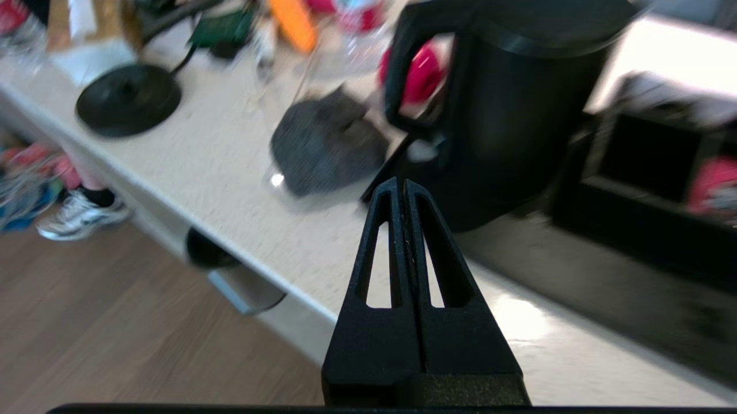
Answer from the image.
Determine whether the surface at (61, 339) or the surface at (261, 112) is closer to the camera. Answer in a sentence. Between the surface at (61, 339) and the surface at (261, 112), the one more in the foreground is the surface at (261, 112).
Compute the depth difference, the surface at (80, 288) minus the surface at (273, 76). Answer in a sentence. How much farther the surface at (80, 288) is than the surface at (273, 76) from the camera: 0.891 m.
i need the depth for the surface at (626, 386)
Answer in a sentence. Measured from the camera, the surface at (626, 386) is 0.296 m away.
Any idea how far the surface at (273, 76) is from the surface at (261, 112)? Answer in a sentence. Measured in 3D, the distance from the surface at (273, 76) to the surface at (261, 112) is 0.071 m.
